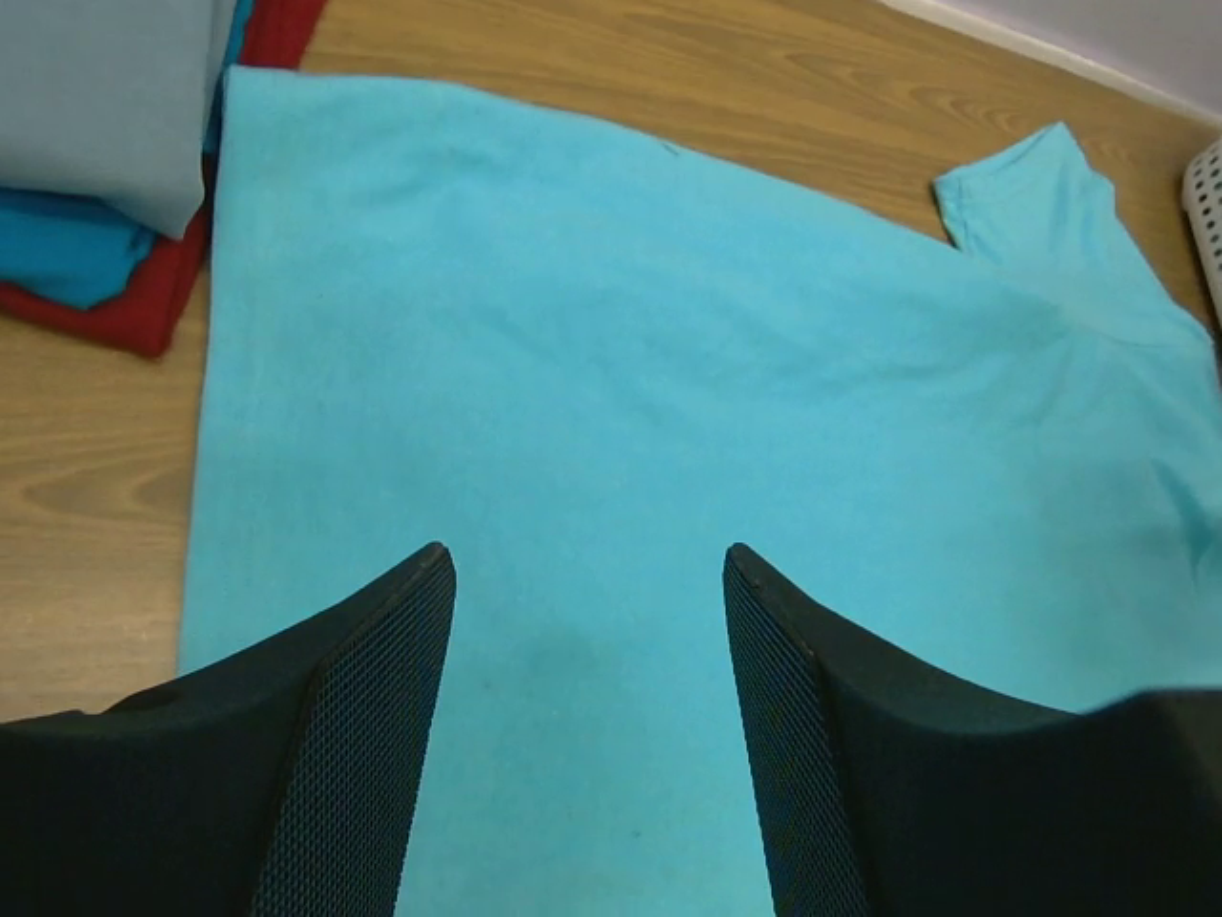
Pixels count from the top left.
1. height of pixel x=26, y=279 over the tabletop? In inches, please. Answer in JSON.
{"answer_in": 0.8}
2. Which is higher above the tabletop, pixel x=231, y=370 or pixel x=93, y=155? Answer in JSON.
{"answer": "pixel x=93, y=155"}
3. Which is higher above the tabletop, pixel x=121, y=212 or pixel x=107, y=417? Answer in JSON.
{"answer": "pixel x=121, y=212"}
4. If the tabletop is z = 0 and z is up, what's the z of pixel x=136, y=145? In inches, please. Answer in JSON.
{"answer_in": 1.8}
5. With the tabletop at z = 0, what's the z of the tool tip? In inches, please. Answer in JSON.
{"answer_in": 4.7}
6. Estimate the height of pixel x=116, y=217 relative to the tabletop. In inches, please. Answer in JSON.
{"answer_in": 1.0}
